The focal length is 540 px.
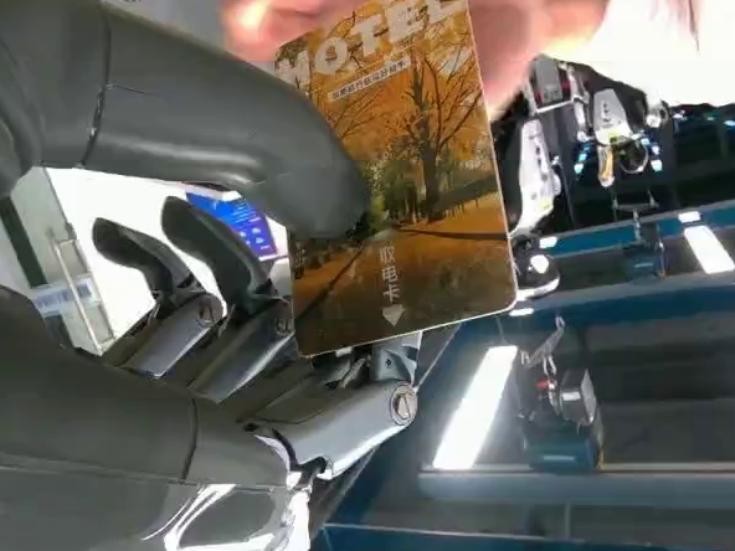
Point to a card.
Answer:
(405, 181)

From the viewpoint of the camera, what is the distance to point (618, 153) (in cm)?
387.4

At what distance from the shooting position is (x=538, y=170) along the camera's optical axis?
187.2cm

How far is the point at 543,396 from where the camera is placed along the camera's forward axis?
2.022m

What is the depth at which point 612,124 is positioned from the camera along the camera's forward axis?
3656 mm

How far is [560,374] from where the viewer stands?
2014mm

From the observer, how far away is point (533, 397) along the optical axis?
204.6 cm

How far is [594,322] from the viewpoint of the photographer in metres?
3.753

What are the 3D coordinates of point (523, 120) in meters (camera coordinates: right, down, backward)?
(0.537, -0.533, -1.859)

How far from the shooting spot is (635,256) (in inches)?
152.73

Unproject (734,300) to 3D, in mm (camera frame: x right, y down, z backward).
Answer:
(2322, 162, -3375)
